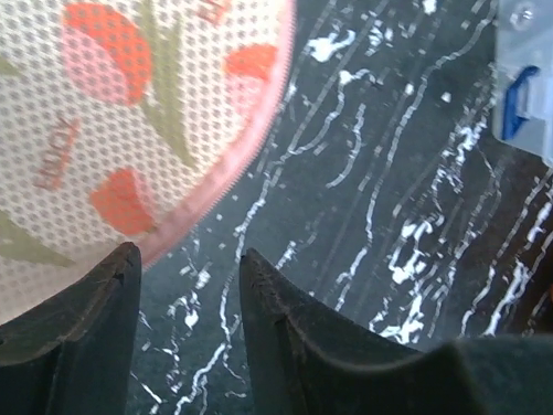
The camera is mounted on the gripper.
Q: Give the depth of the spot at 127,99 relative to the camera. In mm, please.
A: 125 mm
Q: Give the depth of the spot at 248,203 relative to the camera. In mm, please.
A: 207 mm
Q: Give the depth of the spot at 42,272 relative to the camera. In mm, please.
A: 132 mm
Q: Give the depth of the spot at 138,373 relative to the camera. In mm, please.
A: 216 mm
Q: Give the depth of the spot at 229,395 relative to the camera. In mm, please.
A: 259 mm
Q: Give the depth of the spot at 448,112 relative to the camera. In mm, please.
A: 252 mm
